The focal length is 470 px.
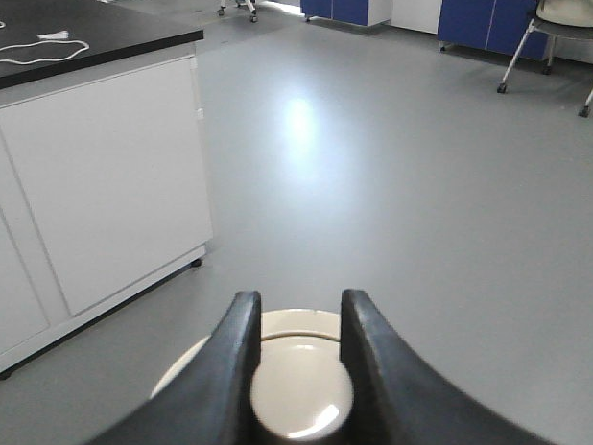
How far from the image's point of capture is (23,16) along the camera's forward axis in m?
1.39

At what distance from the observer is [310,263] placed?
166.1cm

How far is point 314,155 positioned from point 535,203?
1.00m

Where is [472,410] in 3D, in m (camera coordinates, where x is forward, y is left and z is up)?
(0.071, -0.026, -0.028)

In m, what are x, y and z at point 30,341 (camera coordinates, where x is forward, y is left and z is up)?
(1.318, 0.726, -0.326)

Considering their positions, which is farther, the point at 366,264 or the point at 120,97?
the point at 366,264

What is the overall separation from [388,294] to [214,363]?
1.49 m

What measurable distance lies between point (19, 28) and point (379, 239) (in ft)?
4.28

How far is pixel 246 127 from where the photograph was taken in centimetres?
262.8

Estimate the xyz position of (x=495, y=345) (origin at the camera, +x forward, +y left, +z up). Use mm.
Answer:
(1355, -559, -347)

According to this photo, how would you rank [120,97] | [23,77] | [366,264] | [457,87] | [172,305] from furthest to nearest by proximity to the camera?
[457,87]
[366,264]
[172,305]
[120,97]
[23,77]

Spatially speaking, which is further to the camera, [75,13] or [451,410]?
[75,13]

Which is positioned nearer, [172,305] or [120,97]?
[120,97]

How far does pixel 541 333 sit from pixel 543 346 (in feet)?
0.16

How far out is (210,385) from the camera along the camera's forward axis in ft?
0.26

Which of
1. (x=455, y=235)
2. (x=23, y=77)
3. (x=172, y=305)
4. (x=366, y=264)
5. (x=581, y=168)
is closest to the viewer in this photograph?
(x=23, y=77)

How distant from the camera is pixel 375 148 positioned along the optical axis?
7.795ft

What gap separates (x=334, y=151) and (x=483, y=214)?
79.5cm

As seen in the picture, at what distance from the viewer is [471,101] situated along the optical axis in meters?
2.83

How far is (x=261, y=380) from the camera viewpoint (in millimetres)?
97

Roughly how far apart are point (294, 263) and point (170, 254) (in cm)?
42.0

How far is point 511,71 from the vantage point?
10.620 ft

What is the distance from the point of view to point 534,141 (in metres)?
2.38
